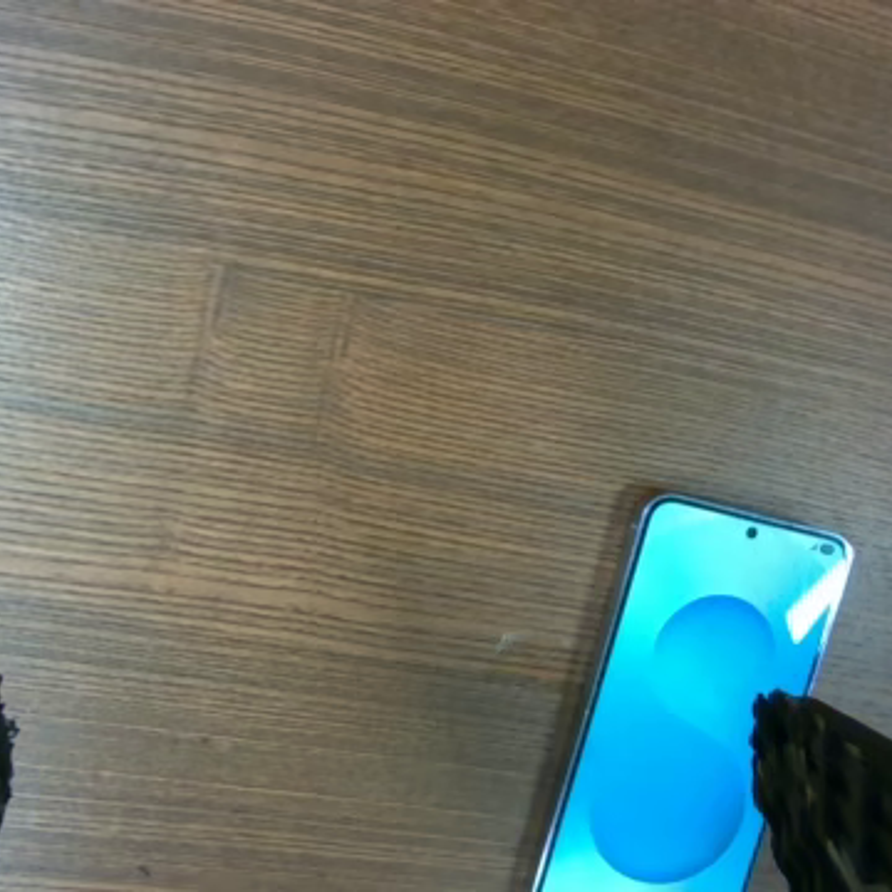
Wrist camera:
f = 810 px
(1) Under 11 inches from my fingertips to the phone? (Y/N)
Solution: Y
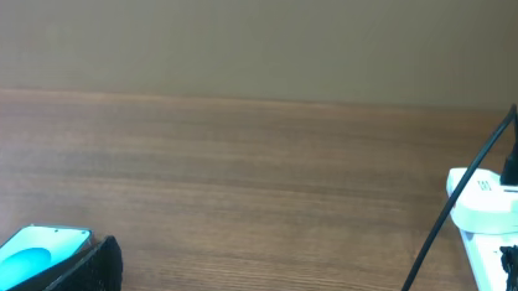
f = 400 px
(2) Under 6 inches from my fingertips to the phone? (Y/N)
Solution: N
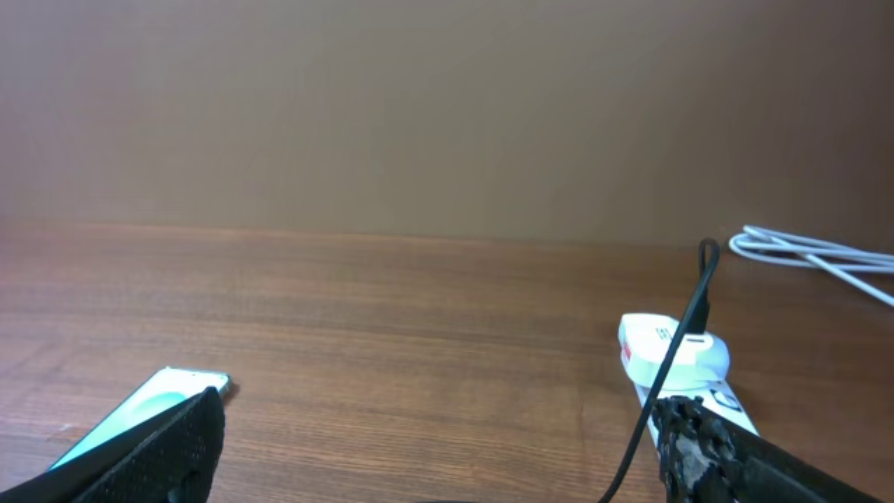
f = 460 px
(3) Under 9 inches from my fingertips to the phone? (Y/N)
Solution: N
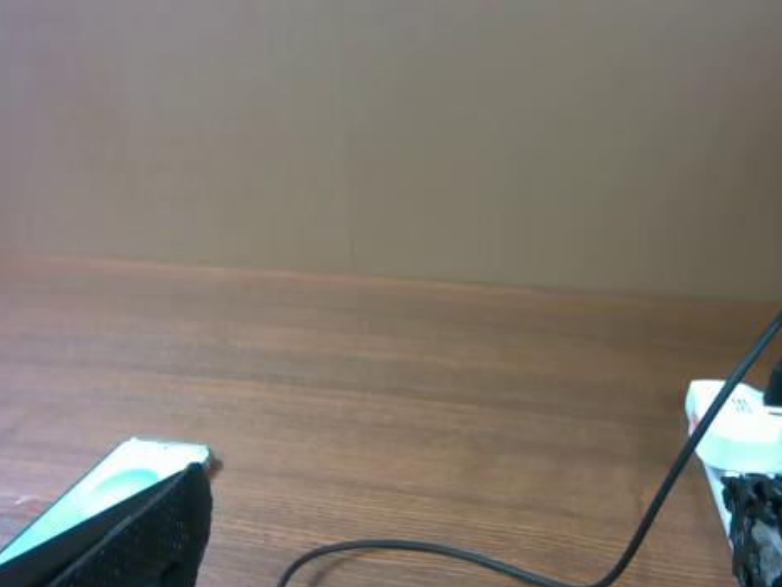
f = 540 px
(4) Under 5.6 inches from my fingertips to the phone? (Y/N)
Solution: N
